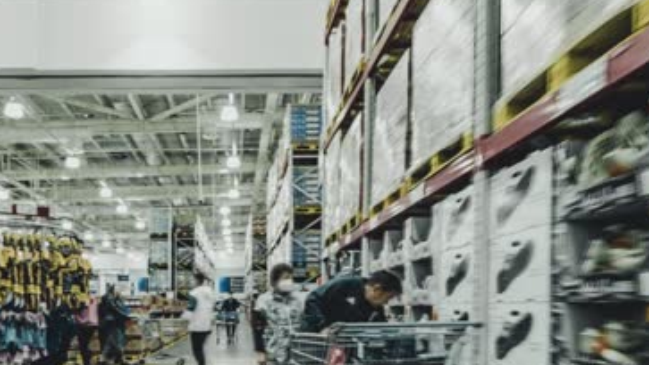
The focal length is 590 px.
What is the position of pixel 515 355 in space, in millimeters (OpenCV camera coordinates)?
(896, 834, 2986)

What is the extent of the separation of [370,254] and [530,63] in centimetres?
325

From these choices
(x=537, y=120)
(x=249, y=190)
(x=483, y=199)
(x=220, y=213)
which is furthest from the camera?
(x=220, y=213)

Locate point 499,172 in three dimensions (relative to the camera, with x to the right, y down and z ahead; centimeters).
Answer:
(89, -5, 325)

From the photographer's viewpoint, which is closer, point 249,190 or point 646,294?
point 646,294

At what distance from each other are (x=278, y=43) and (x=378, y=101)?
12.3 ft

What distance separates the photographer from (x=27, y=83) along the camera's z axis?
819 centimetres

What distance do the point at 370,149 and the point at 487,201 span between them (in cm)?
235

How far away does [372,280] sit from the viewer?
14.0 feet

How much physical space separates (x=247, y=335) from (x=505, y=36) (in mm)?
21031

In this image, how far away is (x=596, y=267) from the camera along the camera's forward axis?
8.24 ft

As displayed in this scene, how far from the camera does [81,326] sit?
9.73m

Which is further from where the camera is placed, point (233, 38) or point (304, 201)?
point (304, 201)

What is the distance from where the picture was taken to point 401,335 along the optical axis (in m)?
3.38

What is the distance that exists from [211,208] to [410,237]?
25633 mm

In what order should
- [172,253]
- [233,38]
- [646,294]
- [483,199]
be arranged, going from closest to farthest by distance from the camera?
[646,294] → [483,199] → [233,38] → [172,253]

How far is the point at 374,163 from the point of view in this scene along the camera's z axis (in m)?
5.46

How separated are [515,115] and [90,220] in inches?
1225

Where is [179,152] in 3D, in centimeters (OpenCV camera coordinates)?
(-541, -108, 2117)

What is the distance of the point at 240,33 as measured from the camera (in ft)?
28.0

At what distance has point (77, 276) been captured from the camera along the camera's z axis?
8349 millimetres

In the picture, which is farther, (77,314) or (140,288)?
(140,288)

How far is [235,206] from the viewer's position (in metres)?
30.4
